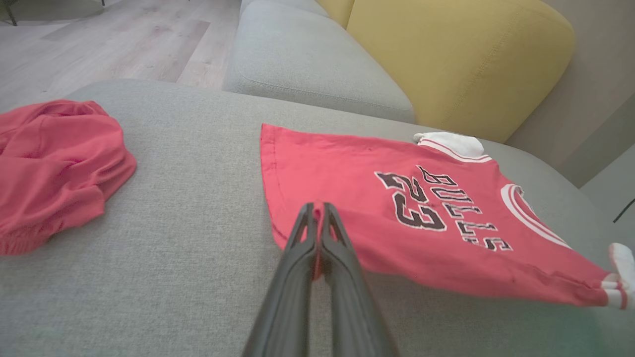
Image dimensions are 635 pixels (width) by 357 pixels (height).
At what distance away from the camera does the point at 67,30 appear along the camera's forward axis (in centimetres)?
124.5

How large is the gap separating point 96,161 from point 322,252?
0.248m

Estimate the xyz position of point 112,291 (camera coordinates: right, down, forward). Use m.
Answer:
(-0.158, 0.078, 0.179)

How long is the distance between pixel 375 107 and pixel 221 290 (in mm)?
629

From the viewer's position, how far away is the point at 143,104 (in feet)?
1.139

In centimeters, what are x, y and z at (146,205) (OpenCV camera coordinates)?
(-16.6, 1.5, 23.0)

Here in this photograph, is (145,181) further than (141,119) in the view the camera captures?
No

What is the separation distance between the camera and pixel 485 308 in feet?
0.836

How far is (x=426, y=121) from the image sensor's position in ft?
2.523

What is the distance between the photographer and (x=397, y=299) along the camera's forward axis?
23.5 centimetres

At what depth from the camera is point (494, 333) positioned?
242 millimetres

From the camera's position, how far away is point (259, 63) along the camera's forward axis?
2.074ft

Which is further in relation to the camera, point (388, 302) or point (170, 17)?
point (170, 17)

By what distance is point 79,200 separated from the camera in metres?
0.190

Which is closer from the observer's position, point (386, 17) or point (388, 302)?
point (388, 302)

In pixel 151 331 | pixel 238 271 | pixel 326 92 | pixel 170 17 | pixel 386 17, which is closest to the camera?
pixel 151 331

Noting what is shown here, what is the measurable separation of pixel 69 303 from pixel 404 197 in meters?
0.329

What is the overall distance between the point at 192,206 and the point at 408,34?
97.8 centimetres

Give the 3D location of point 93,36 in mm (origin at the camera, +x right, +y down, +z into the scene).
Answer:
(-1260, -860, 1277)

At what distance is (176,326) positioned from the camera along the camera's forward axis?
6.98 inches

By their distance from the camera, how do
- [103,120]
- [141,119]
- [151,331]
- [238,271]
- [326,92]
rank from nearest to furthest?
[151,331]
[238,271]
[103,120]
[141,119]
[326,92]

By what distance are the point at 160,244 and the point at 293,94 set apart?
1.655 ft

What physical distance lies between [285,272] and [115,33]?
6.569 ft
